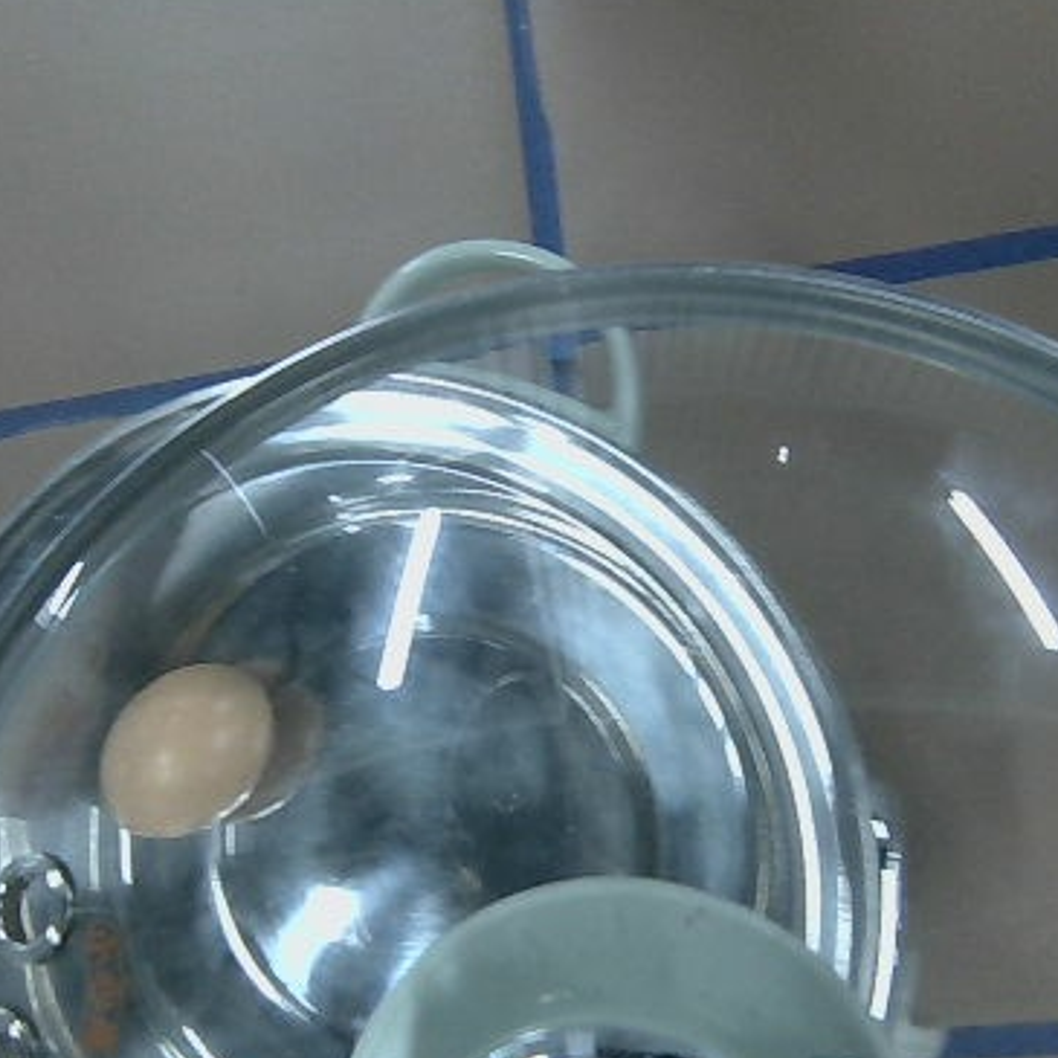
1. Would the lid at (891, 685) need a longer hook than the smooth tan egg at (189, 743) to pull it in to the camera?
Yes
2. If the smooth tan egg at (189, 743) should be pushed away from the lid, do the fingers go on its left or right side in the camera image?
Right
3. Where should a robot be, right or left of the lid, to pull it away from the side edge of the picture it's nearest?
Left
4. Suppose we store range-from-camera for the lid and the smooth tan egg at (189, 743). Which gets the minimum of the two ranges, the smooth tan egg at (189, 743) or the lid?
The smooth tan egg
